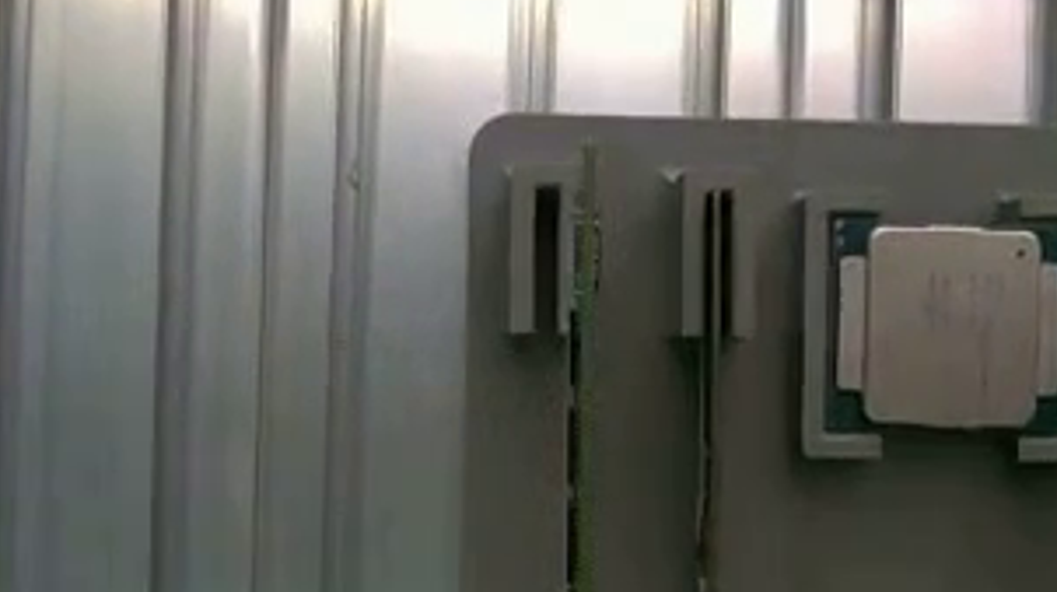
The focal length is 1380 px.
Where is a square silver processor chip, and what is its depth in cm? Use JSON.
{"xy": [953, 296], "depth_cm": 29.7}
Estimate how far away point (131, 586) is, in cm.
31.4
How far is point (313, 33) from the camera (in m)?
0.316
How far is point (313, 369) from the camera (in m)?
0.315
